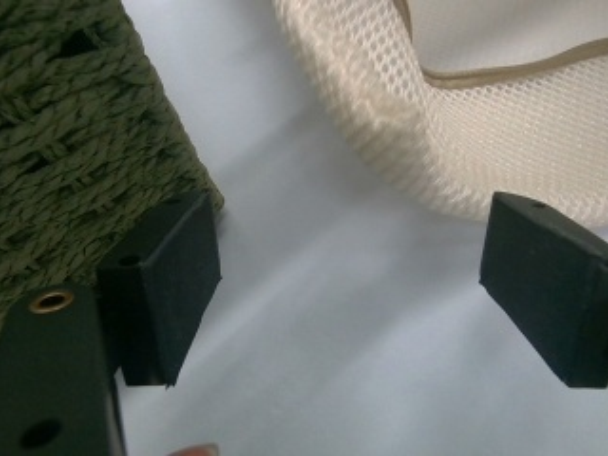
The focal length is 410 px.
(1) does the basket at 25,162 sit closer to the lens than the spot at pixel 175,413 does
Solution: yes
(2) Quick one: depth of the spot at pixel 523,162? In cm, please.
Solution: 14.8 cm
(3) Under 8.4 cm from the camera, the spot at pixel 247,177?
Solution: no
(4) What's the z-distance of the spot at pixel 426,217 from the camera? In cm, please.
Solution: 14.6 cm
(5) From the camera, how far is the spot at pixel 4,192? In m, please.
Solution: 0.095 m
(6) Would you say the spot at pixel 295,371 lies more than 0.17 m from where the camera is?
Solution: no
